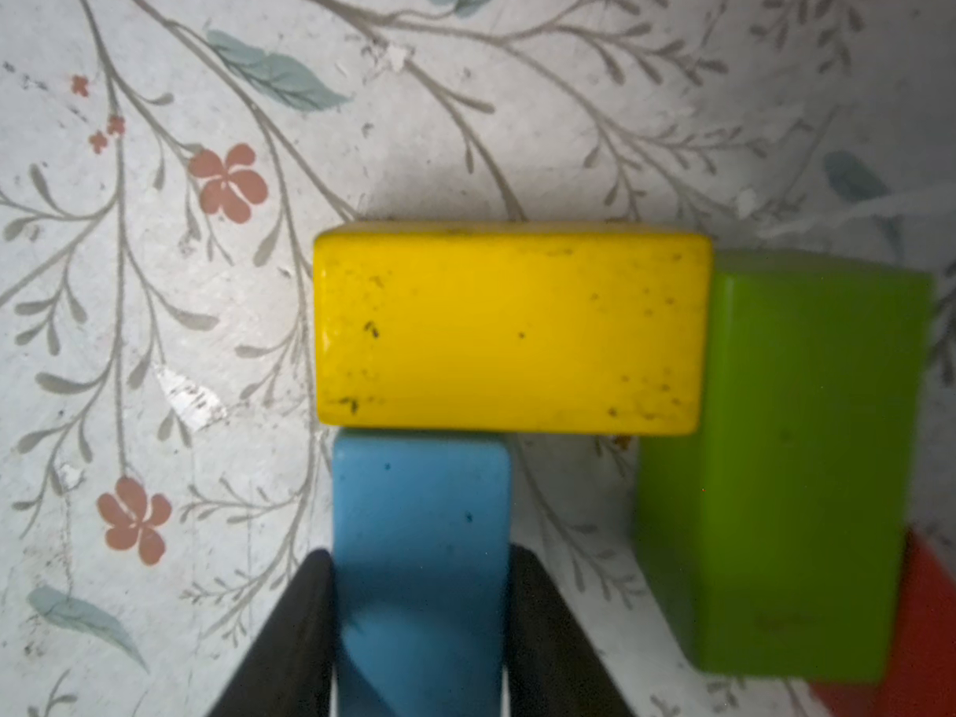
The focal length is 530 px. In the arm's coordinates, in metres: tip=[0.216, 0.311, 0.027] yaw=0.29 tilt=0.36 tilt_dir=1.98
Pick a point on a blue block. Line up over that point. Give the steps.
Blue block: pixel (421, 505)
Going straight down, the gripper lands at: (427, 582)
Error right in the picture ≈ -0.001 m
Error up in the picture ≈ 0.019 m
Picture right, in the arm's axes = (cos(yaw), sin(yaw)) = (cos(0.29), sin(0.29)) = (0.958, 0.286)
Picture up, in the arm's axes = (-sin(yaw), cos(yaw)) = (-0.286, 0.958)
Move = error right × picture right + error up × picture up = -0.001 × (0.958, 0.286) + 0.019 × (-0.286, 0.958) = (-0.006, 0.018) m
Target = tip + move = (0.216, 0.311) + (-0.006, 0.018) = (0.210, 0.329) m
Length of the move = √((-0.006)² + 0.018²) = 0.019 m
Lined up already (within 0.02 m)? 0.019 < 0.02, so yes
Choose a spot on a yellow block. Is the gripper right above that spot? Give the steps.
Yellow block: pixel (509, 329)
Going straight down, the gripper lands at: (427, 582)
Error right in the picture ≈ 0.012 m
Error up in the picture ≈ 0.045 m
Picture right, in the arm's axes = (cos(yaw), sin(yaw)) = (cos(0.29), sin(0.29)) = (0.958, 0.286)
Picture up, in the arm's axes = (-sin(yaw), cos(yaw)) = (-0.286, 0.958)
Move = error right × picture right + error up × picture up = 0.012 × (0.958, 0.286) + 0.045 × (-0.286, 0.958) = (-0.001, 0.047) m
Target = tip + move = (0.216, 0.311) + (-0.001, 0.047) = (0.215, 0.358) m
Length of the move = √((-0.001)² + 0.047²) = 0.047 m
Lined up (within 0.02 m)? 0.047 ≥ 0.02, so no
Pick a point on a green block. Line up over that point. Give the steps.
Green block: pixel (788, 472)
Going straight down, the gripper lands at: (427, 582)
Error right in the picture ≈ 0.053 m
Error up in the picture ≈ 0.026 m
Picture right, in the arm's axes = (cos(yaw), sin(yaw)) = (cos(0.29), sin(0.29)) = (0.958, 0.286)
Picture up, in the arm's axes = (-sin(yaw), cos(yaw)) = (-0.286, 0.958)
Move = error right × picture right + error up × picture up = 0.053 × (0.958, 0.286) + 0.026 × (-0.286, 0.958) = (0.043, 0.040) m
Target = tip + move = (0.216, 0.311) + (0.043, 0.040) = (0.259, 0.351) m
Length of the move = √(0.043² + 0.040²) = 0.059 m
Lined up already (within 0.02 m)? 0.059 ≥ 0.02, so no
